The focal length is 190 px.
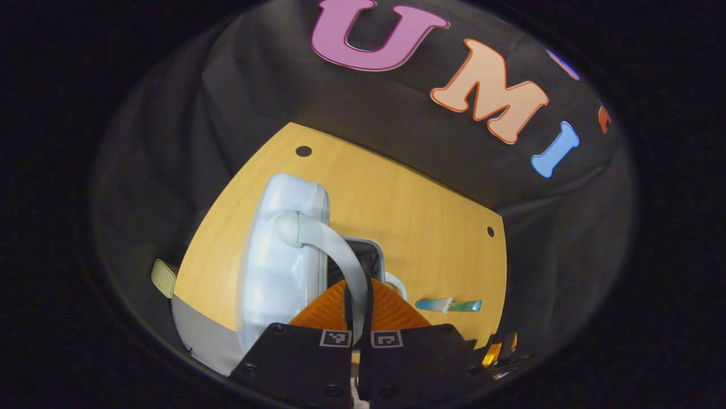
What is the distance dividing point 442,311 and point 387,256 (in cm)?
22.9

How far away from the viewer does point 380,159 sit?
65.4 cm

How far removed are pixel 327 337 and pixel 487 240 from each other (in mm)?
814

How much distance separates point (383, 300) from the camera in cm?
10.5

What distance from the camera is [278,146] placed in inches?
21.25

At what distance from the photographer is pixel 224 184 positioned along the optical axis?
0.79 metres

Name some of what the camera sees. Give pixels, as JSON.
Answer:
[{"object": "light-blue suitcase", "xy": [278, 266]}]

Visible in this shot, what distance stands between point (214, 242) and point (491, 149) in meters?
0.88

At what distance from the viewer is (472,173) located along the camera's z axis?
0.59 metres

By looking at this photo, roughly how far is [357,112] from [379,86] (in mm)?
128

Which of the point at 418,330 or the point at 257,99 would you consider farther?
the point at 257,99

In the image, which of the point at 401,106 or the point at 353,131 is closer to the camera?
the point at 401,106

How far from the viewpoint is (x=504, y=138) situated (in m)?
0.41

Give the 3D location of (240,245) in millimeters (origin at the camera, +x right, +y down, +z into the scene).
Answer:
(-297, 106, 361)

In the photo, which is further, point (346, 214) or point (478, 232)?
point (478, 232)

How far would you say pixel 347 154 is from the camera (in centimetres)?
61.7

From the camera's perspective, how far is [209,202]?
74.4 cm

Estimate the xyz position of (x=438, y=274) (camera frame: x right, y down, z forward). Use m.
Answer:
(0.240, 0.241, 0.501)
